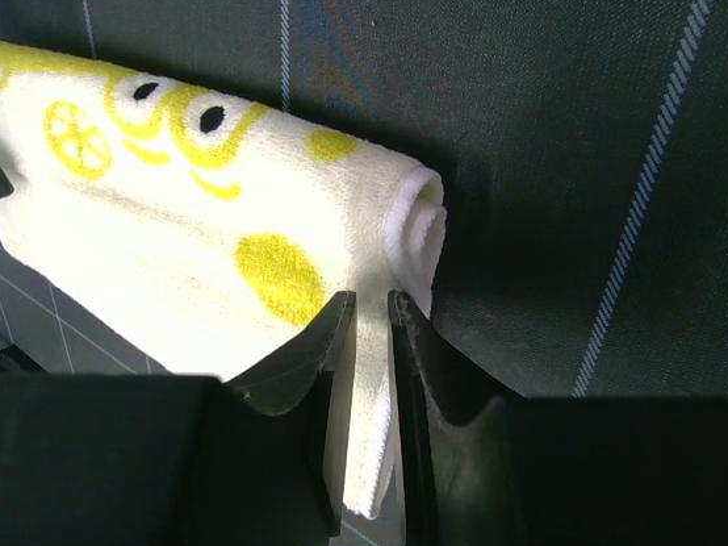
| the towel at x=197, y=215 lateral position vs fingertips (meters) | 0.06 to the left |
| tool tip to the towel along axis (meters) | 0.04 |
